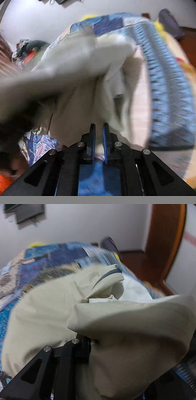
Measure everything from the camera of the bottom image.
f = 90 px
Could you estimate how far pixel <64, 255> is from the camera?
About 38.3 cm
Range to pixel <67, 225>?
About 88.2 cm
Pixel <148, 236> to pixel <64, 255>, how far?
About 195.0 cm
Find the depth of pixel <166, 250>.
About 112.1 cm
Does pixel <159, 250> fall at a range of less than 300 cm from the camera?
Yes
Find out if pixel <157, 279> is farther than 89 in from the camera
No
